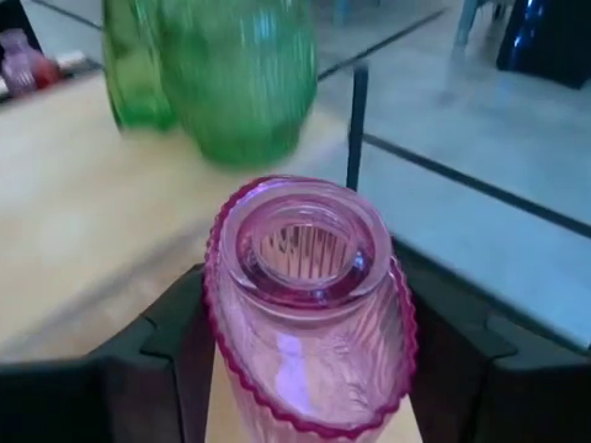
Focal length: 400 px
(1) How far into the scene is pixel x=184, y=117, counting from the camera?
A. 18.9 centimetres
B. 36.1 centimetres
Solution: A
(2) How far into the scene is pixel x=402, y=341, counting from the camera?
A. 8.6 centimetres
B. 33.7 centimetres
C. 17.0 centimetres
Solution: A
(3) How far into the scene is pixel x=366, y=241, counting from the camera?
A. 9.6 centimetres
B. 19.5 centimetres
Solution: A
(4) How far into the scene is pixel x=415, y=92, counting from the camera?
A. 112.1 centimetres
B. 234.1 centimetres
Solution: B
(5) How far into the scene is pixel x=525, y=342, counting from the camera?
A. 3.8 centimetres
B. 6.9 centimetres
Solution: B
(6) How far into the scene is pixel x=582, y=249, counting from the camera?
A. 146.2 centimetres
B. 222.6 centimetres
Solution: A
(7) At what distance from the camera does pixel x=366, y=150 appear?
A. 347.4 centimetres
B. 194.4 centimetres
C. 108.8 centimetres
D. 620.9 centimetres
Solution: B
